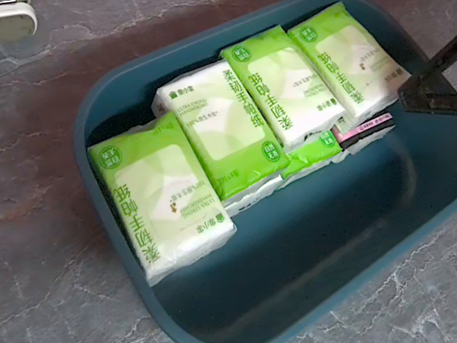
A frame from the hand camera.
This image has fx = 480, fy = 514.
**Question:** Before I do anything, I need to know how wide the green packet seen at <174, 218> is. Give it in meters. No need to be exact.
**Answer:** Approximately 0.05m

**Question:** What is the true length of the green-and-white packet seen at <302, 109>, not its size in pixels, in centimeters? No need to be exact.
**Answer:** Approximately 7cm

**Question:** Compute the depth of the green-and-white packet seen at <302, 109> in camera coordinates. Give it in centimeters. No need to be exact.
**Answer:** Approximately 30cm

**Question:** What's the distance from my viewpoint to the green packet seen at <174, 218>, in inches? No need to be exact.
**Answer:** Approximately 10in

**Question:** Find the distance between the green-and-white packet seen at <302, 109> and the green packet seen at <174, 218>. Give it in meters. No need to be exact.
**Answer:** Approximately 0.11m

